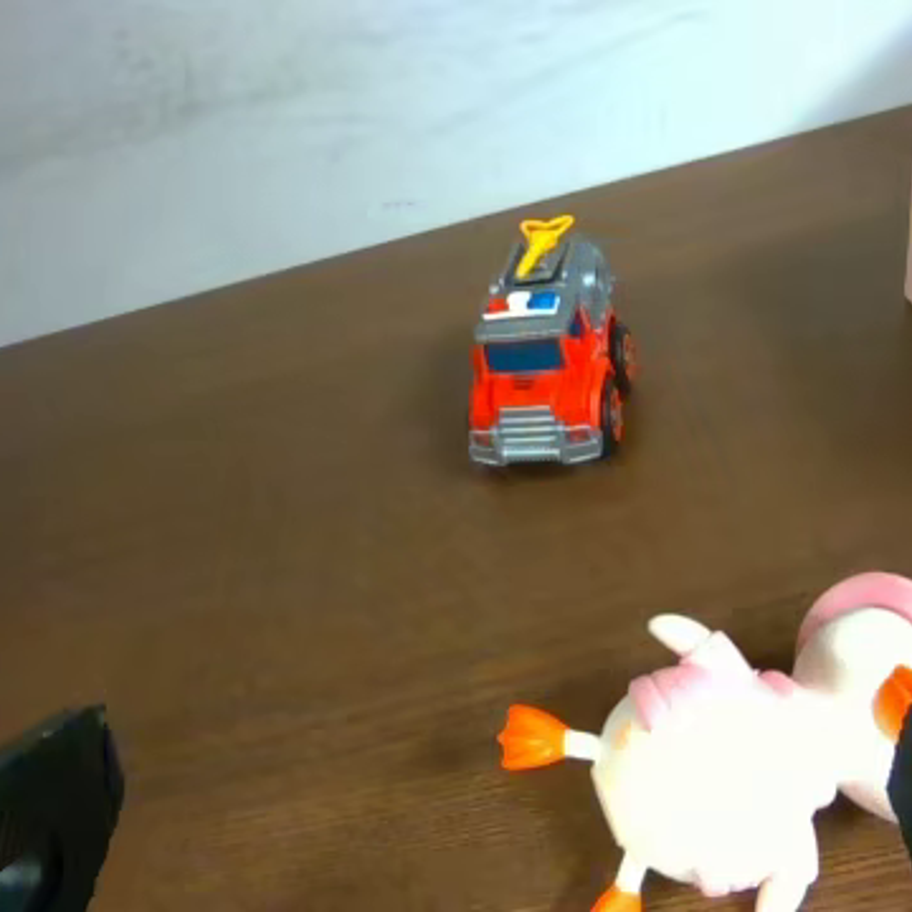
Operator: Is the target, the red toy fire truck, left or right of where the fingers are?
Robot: Right
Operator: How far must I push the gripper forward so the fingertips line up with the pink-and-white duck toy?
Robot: About 7.2 cm
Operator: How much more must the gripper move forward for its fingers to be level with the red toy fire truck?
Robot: About 23.7 cm
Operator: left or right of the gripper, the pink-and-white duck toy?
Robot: Right
